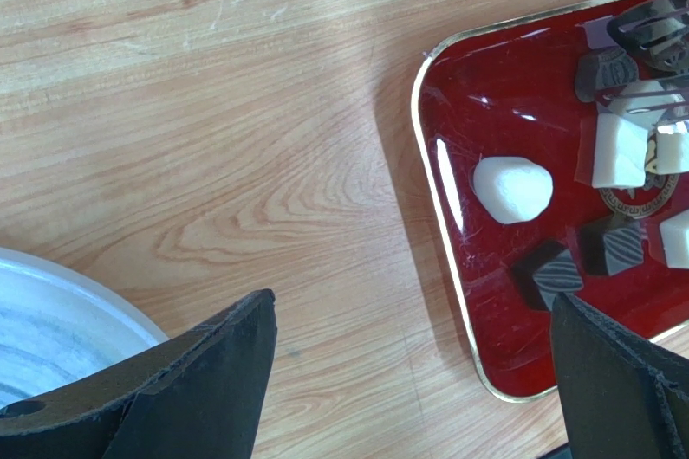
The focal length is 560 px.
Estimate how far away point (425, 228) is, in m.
0.25
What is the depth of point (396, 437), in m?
0.26
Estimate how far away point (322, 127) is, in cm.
22.7
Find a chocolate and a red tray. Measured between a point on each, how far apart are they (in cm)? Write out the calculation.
Chocolate: at (609, 238), depth ~ 26.7 cm
Red tray: at (497, 106), depth ~ 25.1 cm
Difference across the image ~ 8.1 cm
Depth difference = 26.7 - 25.1 = 1.6 cm
Distance = sqrt(difference across the image**2 + depth difference**2) = sqrt(8.1**2 + 1.6**2) = 8.3 cm
